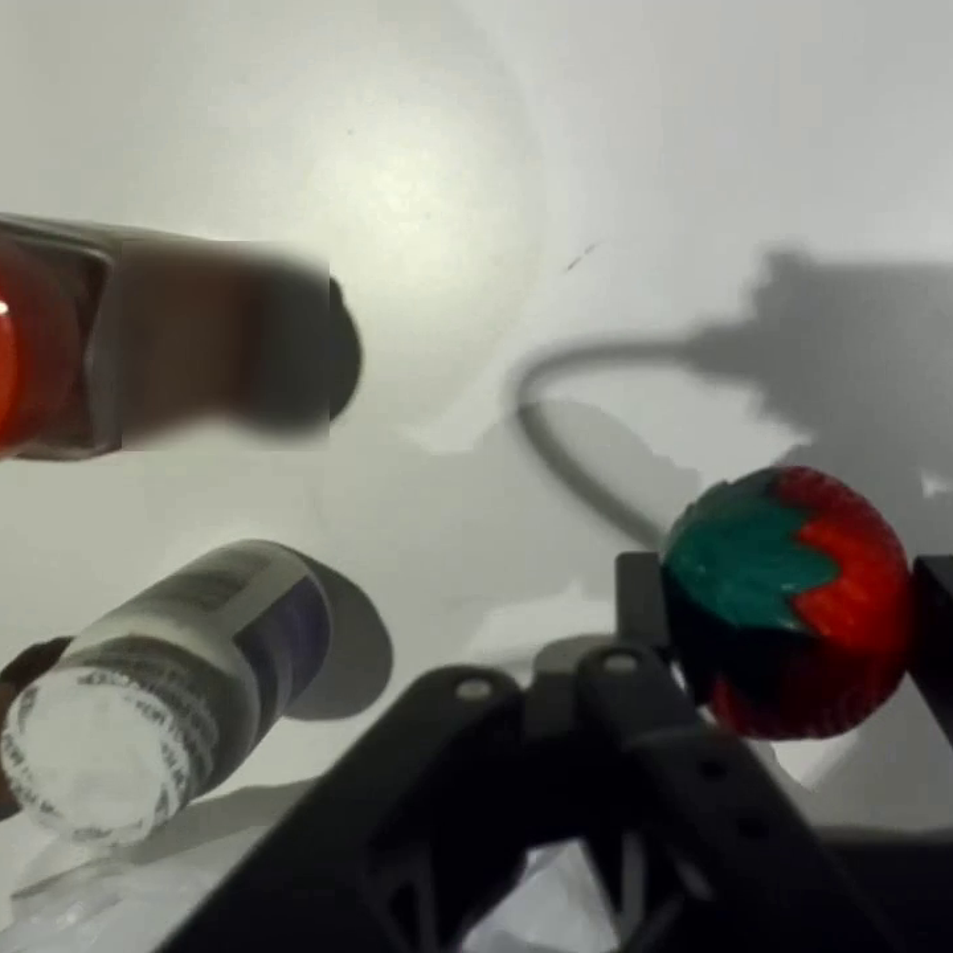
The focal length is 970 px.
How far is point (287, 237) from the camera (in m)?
0.26
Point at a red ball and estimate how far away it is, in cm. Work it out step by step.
Pixel: (855, 568)
Endpoints: (779, 468), (797, 739)
Apparent size = √((797 − 779)² + (739 − 468)²) = 272 px
Physical size ≈ 4.5 cm
Depth = focal length × physical size ÷ apparent size = 970 × 4.5 ÷ 272 = 16.0 cm
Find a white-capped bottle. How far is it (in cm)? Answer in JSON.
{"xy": [172, 690], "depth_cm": 19.9}
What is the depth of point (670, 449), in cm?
26.7
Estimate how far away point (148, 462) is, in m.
0.27
